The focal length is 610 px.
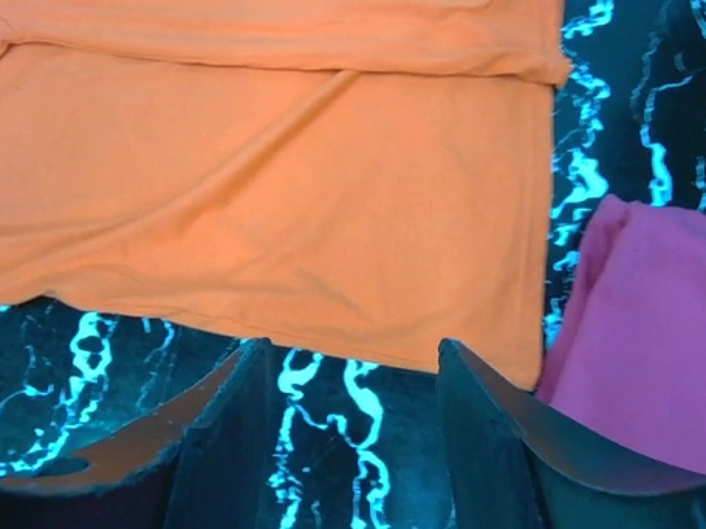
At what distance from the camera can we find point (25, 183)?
0.401m

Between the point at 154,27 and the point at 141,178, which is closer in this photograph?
the point at 141,178

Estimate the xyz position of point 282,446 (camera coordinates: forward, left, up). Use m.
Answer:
(0.358, 0.042, -0.108)

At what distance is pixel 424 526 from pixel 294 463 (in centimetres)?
8.4

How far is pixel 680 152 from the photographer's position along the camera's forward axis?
0.434 meters

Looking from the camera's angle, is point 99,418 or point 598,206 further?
point 598,206

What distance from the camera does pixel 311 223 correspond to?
40.0cm

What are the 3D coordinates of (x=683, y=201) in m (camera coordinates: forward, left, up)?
(0.421, -0.231, 0.044)

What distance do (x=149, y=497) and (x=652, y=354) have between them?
31.7cm

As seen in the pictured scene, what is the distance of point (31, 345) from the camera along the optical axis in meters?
0.372

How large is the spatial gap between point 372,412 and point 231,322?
10.2 centimetres

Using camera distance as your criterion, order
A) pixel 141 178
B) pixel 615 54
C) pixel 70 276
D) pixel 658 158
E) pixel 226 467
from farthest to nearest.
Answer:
pixel 615 54 > pixel 658 158 > pixel 141 178 > pixel 70 276 > pixel 226 467

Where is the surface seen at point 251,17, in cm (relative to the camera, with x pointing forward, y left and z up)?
(45.1, 7.5, 18.2)

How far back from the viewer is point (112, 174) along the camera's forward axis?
0.405 m

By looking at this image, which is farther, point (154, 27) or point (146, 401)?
point (154, 27)

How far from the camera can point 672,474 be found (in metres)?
0.075

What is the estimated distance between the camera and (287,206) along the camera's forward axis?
0.404m

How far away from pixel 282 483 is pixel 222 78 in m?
0.280

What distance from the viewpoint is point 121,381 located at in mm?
367

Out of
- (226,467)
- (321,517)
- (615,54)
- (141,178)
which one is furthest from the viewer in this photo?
(615,54)

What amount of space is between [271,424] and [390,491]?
0.264 feet

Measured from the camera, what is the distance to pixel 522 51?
1.441ft

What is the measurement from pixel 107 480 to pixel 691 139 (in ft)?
1.557
